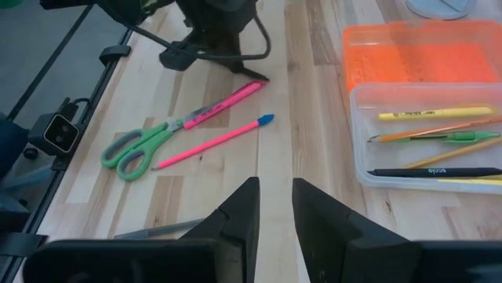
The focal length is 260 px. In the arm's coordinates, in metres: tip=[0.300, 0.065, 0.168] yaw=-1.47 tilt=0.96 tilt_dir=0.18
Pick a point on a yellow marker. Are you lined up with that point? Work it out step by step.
Yellow marker: pixel (481, 110)
Spot straight below the gripper: (283, 262)
Offset right in the image ≈ 0.254 m
Offset up in the image ≈ 0.162 m
Image right, in the arm's axes = (cos(yaw), sin(yaw)) = (cos(-1.47), sin(-1.47)) = (0.101, -0.995)
Image up, in the arm's axes = (-sin(yaw), cos(yaw)) = (0.995, 0.101)
Move = offset right × image right + offset up × image up = 0.254 × (0.101, -0.995) + 0.162 × (0.995, 0.101) = (0.187, -0.236) m
Goal = tip + move = (0.300, 0.065) + (0.187, -0.236) = (0.487, -0.171) m
Distance to move = √(0.187² + (-0.236)²) = 0.301 m
Lined up (within 0.02 m)? 0.301 ≥ 0.02, so no
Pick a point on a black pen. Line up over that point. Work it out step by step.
Black pen: pixel (478, 171)
Spot straight below the gripper: (283, 262)
Offset right in the image ≈ 0.218 m
Offset up in the image ≈ 0.084 m
Image right, in the arm's axes = (cos(yaw), sin(yaw)) = (cos(-1.47), sin(-1.47)) = (0.101, -0.995)
Image up, in the arm's axes = (-sin(yaw), cos(yaw)) = (0.995, 0.101)
Move = offset right × image right + offset up × image up = 0.218 × (0.101, -0.995) + 0.084 × (0.995, 0.101) = (0.106, -0.208) m
Goal = tip + move = (0.300, 0.065) + (0.106, -0.208) = (0.406, -0.143) m
Distance to move = √(0.106² + (-0.208)²) = 0.233 m
Lined up to begin with (within 0.02 m)? 0.233 ≥ 0.02, so no
